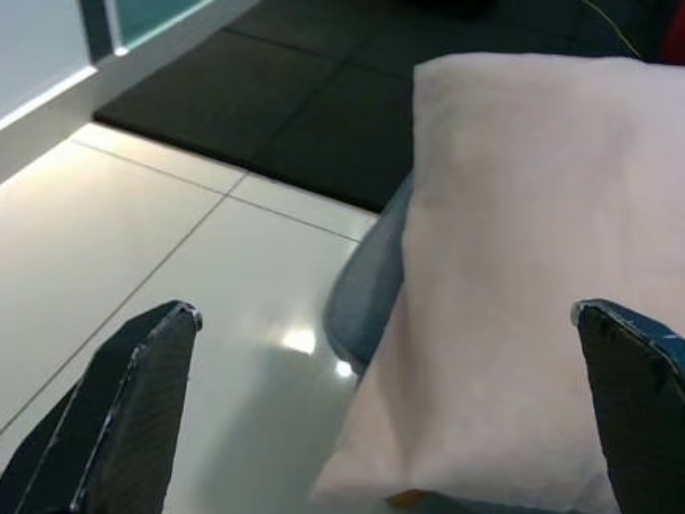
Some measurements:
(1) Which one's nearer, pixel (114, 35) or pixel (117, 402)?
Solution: pixel (117, 402)
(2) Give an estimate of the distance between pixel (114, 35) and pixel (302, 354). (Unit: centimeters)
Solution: 78.3
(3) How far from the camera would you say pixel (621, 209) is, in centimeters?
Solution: 34.6
